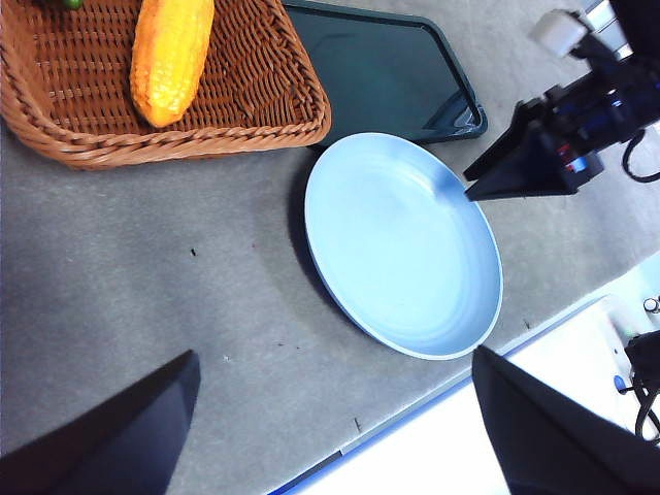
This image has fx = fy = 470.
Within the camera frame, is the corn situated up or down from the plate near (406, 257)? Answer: Up
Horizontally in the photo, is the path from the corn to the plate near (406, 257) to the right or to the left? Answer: Right
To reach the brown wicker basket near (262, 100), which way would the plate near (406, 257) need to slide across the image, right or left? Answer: Left
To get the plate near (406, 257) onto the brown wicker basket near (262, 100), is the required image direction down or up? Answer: Up
